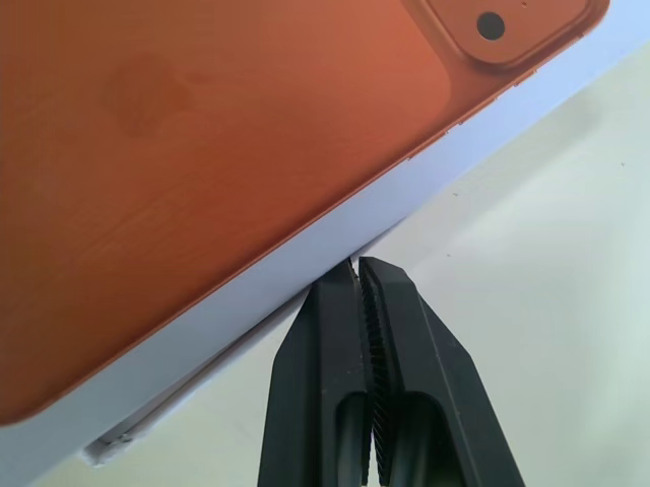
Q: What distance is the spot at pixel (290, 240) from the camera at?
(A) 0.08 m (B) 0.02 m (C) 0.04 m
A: A
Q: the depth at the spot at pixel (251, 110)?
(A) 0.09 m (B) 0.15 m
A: A
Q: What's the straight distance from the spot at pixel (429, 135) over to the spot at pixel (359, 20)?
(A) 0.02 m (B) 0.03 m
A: B
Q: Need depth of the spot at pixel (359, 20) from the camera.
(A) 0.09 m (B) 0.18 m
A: A
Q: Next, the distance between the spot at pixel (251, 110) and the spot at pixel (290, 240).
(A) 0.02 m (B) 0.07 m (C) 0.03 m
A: C
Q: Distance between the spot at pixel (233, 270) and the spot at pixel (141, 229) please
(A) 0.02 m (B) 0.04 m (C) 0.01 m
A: A
